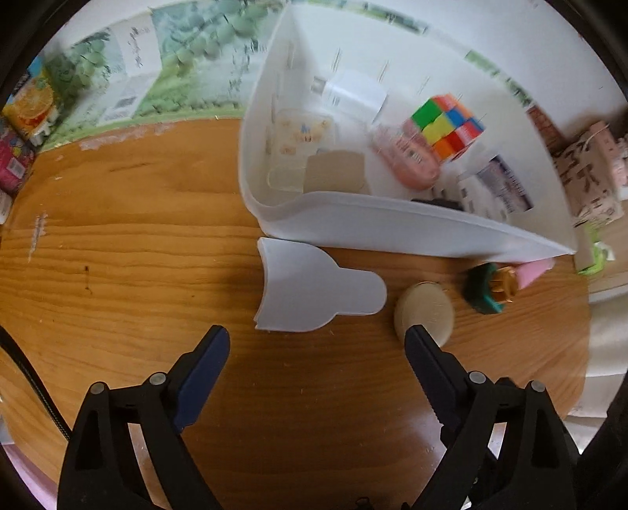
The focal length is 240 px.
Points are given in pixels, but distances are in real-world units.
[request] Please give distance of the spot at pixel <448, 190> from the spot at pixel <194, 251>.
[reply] 0.215 meters.
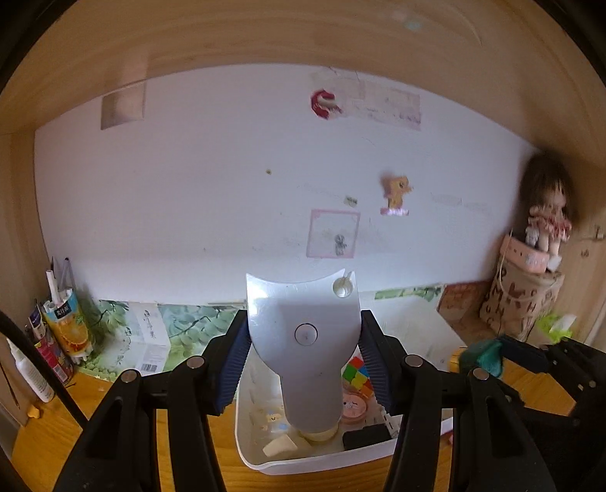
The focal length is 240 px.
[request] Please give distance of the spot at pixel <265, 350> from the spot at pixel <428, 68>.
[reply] 0.419 meters.
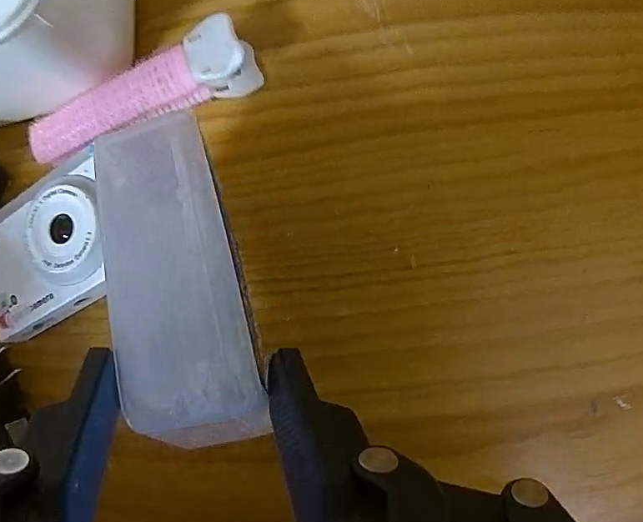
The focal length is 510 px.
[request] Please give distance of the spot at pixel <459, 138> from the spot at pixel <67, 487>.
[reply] 0.179 meters.
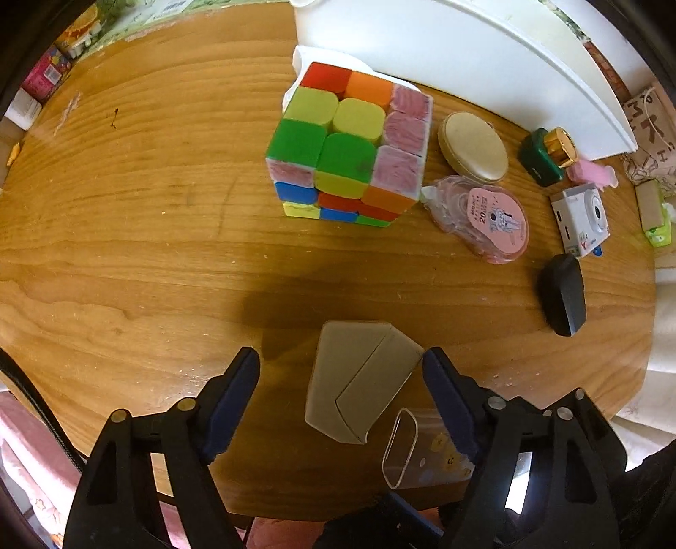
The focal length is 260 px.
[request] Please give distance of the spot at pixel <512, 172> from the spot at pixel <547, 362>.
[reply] 0.153 meters.
